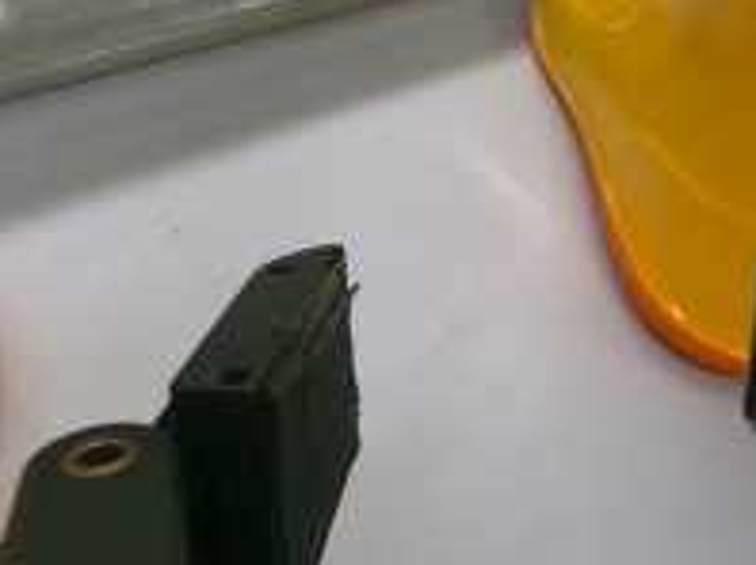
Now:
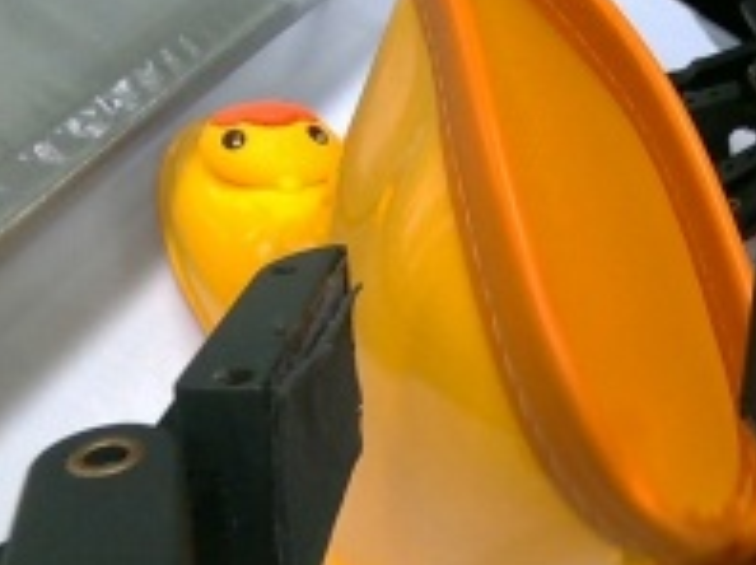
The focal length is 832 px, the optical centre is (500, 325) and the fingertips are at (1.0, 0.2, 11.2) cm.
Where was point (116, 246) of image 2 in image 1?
[487, 28]
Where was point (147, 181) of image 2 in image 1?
out of view
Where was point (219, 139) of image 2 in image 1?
out of view
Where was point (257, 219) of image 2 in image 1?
out of view
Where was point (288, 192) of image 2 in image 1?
out of view
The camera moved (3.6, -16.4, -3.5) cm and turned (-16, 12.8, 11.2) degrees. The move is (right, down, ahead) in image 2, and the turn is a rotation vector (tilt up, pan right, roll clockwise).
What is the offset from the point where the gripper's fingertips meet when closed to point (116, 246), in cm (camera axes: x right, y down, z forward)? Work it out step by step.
In image 1: (487, 28)
Lens distortion: small
With the camera's turn undone = (487, 28) rotated by (16, -12.8, -11.2) degrees = (183, -260)
Disparity in y = -260 − 246 = -506 px
Pixels from centre = -260 − 325 = -585 px
Depth = (focal length × move down − pixels from centre × move ahead) ÷ disparity = (832 × (-16.4) − (-585) × (-3.5)) ÷ (-506) = (-13644.8 − 2047.5) ÷ (-506) = -15692.3 ÷ (-506) = 31.0 cm
Right of the camera = (x − centre x) × depth ÷ focal length = (116 − 500) × 31.0 ÷ 832 = -14.3 cm
Down from the camera = (y − centre y) × depth ÷ focal length = (246 − 325) × 31.0 ÷ 832 = -2.9 cm
Offset = (right, down, depth) − fingertips = (-14.3, -2.9, 31.0) − (1.0, 0.2, 11.2) = (-15.3, -3.1, 19.8) cm
Would the fingertips close on that exact spot? no
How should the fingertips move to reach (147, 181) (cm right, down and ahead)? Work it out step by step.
In image 1: out of view, so can't triangulate
Estimated depth ≈ 32.0 cm
Right of the camera = (x − centre x) × depth ÷ focal length = (147 − 500) × 32.0 ÷ 832 = -13.6 cm
Down from the camera = (y − centre y) × depth ÷ focal length = (181 − 325) × 32.0 ÷ 832 = -5.5 cm
Offset = (right, down, depth) − fingertips = (-13.6, -5.5, 32.0) − (1.0, 0.2, 11.2) = (-14.6, -5.7, 20.8) cm
Would the fingertips close on that exact spot? no
